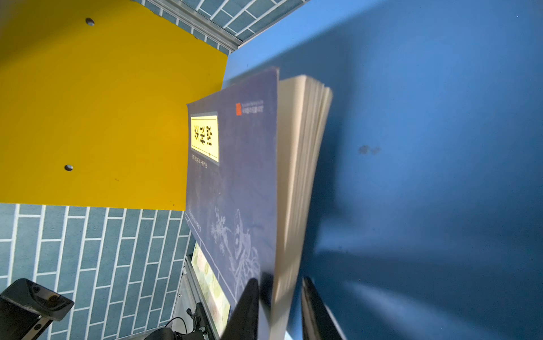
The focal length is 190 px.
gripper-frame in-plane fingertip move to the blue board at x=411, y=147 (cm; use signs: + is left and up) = -5, 6
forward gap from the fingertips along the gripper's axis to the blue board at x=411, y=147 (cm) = 1
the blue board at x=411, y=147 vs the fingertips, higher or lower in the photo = higher
